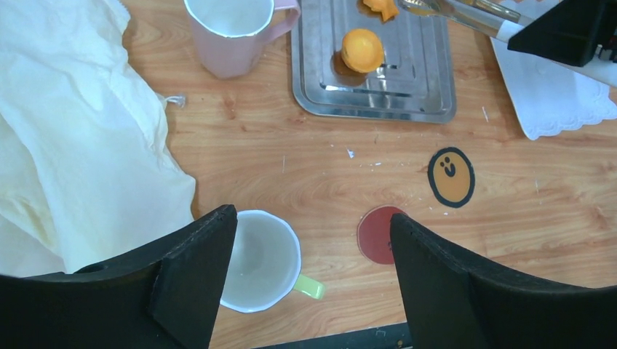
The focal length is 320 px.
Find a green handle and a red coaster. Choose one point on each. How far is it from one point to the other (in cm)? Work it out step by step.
Green handle: pixel (309, 286), depth ≈ 37.9 cm
Red coaster: pixel (373, 228), depth ≈ 41.7 cm
Difference across the image ≈ 10.6 cm
Depth difference = 41.7 - 37.9 = 3.8 cm
Distance = √(difference across the image² + depth difference²) = √(10.6² + 3.8²) = 11.3 cm
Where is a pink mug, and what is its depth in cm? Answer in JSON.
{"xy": [230, 22], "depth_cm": 37.9}
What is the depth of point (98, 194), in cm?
29.8
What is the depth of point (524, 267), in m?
0.477
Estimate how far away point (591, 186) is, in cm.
54.9
